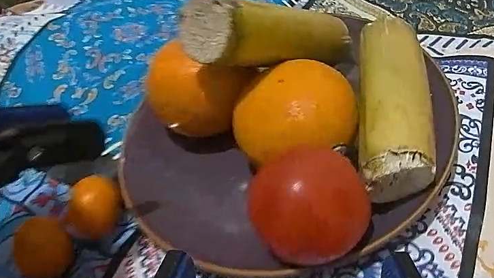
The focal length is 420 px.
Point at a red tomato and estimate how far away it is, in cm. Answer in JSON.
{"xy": [310, 212], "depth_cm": 15.8}
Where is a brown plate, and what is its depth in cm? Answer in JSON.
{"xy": [182, 187], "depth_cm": 23.4}
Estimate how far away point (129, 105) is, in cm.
28.1
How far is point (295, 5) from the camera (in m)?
0.36
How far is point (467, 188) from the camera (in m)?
0.20
